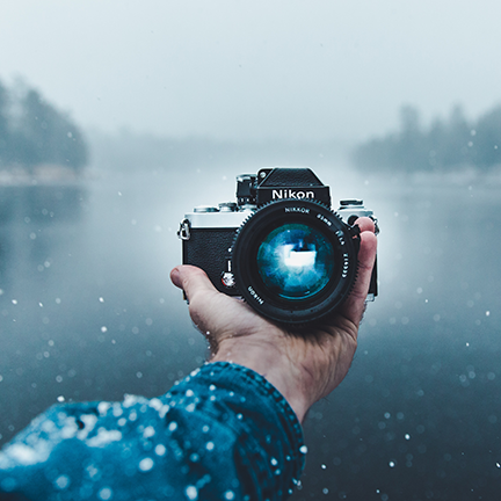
[INFO] the film camera z-depth: 438 millimetres
[INFO] measured distance the film camera at (280,244) to the point at (293,282): 31 millimetres
[INFO] measured distance the point at (270,226) to the point at (341,256): 57 millimetres
[INFO] depth of the point at (341,256): 418 millimetres
[INFO] the point at (270,226) depth value: 428 millimetres
[INFO] viewer distance to the point at (293,282): 437 millimetres
